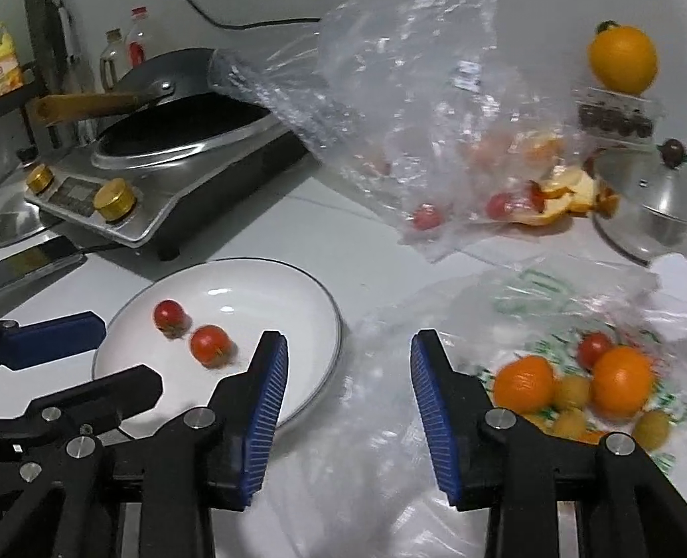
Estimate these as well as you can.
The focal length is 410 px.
Is the point at (597, 452) in excess of 3 centimetres from the lens? Return a boolean.
True
Please estimate how far the point at (77, 198) lies from the point at (597, 452). A rough figure will do. Write numbers in words.
Forty-eight centimetres
Tell me the distance from the viewpoint to the point at (286, 531). A rough figure will do. Write numbers in words.
Eighteen centimetres
